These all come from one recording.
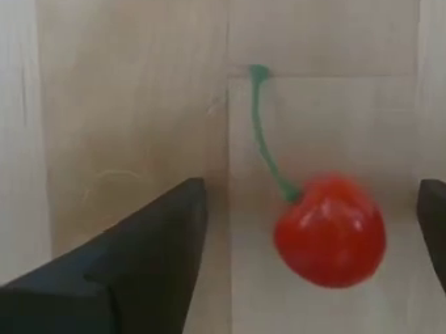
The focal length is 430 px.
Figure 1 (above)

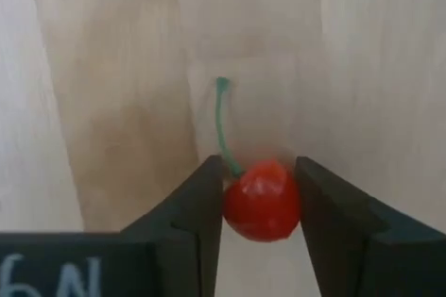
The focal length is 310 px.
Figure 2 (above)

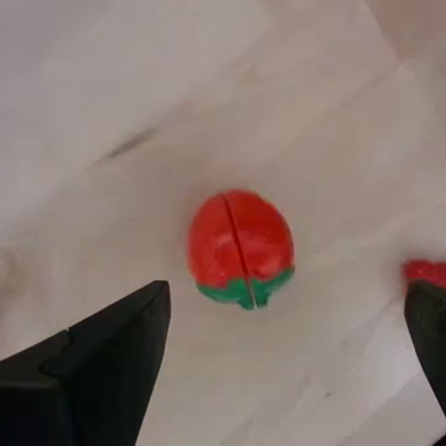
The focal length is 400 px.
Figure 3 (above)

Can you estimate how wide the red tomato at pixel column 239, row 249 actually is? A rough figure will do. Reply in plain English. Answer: 4 centimeters, roughly.
